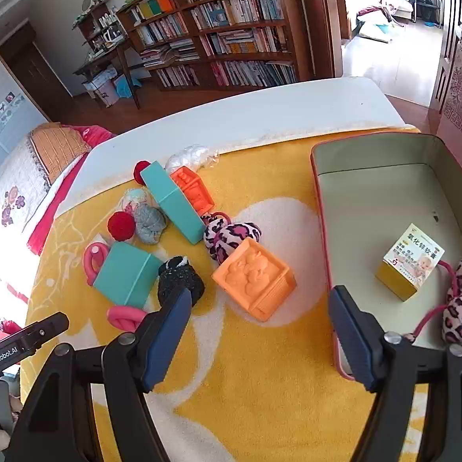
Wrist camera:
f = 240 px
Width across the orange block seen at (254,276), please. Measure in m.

It measures about 0.068 m.

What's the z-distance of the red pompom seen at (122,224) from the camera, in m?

About 0.289 m.

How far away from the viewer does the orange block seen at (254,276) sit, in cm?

Depth: 20.9 cm.

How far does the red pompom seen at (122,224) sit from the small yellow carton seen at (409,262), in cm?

Approximately 33.5 cm.

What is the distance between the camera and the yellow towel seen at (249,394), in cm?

I'd estimate 19.7 cm.

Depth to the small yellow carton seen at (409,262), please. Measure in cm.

It's roughly 18.1 cm from the lens.

